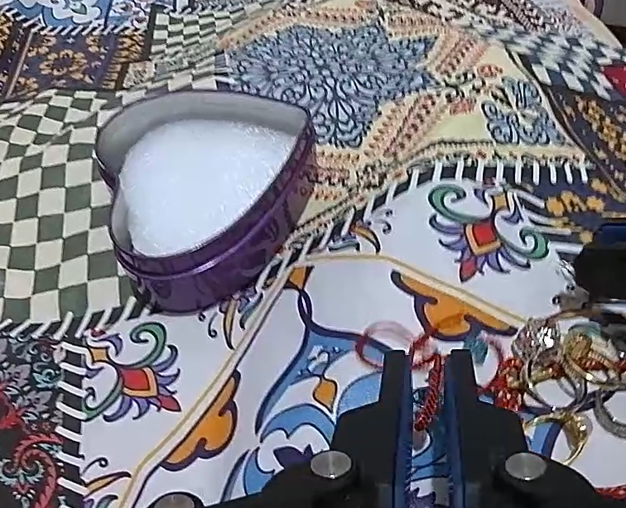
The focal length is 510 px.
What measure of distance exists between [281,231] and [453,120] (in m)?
0.09

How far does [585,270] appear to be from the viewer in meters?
0.14

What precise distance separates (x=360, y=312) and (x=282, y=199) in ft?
0.22

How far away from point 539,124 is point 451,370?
0.17 meters

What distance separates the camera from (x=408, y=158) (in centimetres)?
21.3

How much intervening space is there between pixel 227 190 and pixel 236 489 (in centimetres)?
11.7

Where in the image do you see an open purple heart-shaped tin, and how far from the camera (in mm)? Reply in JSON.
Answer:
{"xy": [215, 277], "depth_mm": 193}

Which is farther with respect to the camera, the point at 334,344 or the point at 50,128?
the point at 50,128

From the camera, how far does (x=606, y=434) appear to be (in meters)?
0.12

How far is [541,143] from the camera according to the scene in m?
0.22

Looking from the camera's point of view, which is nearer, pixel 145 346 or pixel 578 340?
pixel 578 340

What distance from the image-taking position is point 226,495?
0.14 meters

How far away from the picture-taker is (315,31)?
32.6 centimetres

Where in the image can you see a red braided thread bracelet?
(426, 409)

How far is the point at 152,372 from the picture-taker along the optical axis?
0.18 meters

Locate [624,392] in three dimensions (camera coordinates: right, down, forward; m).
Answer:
(0.091, 0.043, 0.128)

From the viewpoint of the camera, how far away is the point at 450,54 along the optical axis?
0.27 metres

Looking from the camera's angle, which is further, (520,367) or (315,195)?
(315,195)

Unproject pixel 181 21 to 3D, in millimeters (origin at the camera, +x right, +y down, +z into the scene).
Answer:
(-132, -211, 433)
